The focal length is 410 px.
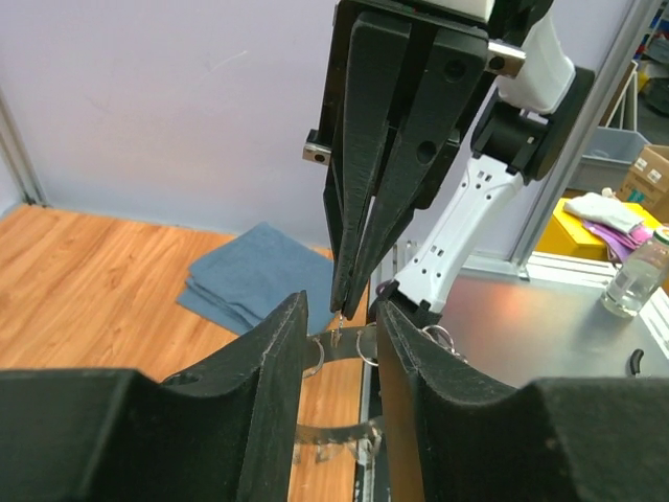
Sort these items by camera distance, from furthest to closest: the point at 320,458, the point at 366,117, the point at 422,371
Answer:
the point at 320,458 → the point at 366,117 → the point at 422,371

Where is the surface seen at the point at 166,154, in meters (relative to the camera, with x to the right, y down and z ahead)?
(-0.334, -0.192, 0.778)

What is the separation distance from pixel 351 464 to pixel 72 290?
0.514 metres

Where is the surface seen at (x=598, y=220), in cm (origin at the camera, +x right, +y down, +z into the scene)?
(74.3, -10.0, 116.8)

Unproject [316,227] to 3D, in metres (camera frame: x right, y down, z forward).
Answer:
(-0.052, -0.057, 0.854)

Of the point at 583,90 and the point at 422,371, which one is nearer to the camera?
the point at 422,371

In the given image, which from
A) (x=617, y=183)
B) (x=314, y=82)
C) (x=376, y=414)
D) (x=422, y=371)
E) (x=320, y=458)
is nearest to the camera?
(x=422, y=371)

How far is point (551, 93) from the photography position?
416 mm

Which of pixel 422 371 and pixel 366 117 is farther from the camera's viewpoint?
pixel 366 117

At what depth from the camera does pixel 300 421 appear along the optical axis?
52.7cm

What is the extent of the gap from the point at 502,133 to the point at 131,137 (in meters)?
0.655

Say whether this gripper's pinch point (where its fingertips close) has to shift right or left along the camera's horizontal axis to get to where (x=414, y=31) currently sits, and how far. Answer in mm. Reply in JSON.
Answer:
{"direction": "right", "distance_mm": 29}

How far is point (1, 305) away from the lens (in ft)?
2.015

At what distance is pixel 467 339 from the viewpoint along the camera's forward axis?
0.665 m

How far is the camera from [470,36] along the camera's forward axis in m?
0.153

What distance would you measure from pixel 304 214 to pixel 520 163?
462 mm

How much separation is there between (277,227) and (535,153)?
1.764 feet

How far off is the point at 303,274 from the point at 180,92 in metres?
0.380

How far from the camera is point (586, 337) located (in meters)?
0.694

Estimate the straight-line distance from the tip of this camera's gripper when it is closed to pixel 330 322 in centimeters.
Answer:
50.6

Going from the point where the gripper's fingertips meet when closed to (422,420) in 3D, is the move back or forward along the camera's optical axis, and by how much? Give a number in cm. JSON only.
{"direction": "back", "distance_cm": 8.8}

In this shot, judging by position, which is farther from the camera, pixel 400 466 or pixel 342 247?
pixel 342 247

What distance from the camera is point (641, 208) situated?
1.323 meters

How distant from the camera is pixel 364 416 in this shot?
54.4 cm

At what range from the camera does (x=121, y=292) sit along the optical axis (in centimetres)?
66.3

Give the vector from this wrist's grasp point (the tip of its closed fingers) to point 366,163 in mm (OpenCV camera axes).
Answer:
(12, -57, 24)

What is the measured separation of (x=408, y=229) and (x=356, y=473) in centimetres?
48.2
